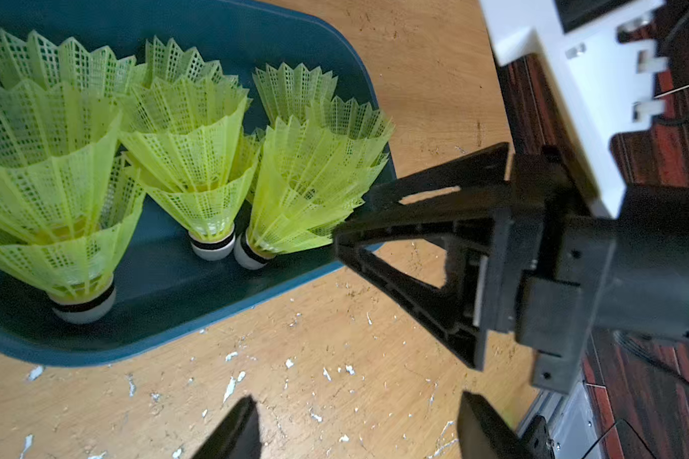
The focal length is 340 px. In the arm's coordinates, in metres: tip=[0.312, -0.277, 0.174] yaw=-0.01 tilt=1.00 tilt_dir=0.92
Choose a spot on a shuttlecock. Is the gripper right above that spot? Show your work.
Shuttlecock: pixel (68, 267)
Going straight down, the gripper lands at: (172, 360)
Gap right in the image ≈ -0.063 m
Gap up in the image ≈ 0.042 m
Image right, in the arm's axes = (cos(yaw), sin(yaw)) = (cos(-0.01), sin(-0.01)) = (1.000, -0.010)
Image up, in the arm's axes = (-sin(yaw), cos(yaw)) = (0.010, 1.000)
Move = gap right * image right + gap up * image up = -0.063 * (1.000, -0.010) + 0.042 * (0.010, 1.000) = (-0.063, 0.043) m
New position = tip + move = (0.312, -0.277) + (-0.063, 0.043) = (0.249, -0.234) m
Distance to move = sqrt((-0.063)^2 + 0.043^2) = 0.076 m
Lined up (within 0.02 m)? 0.076 >= 0.02, so no
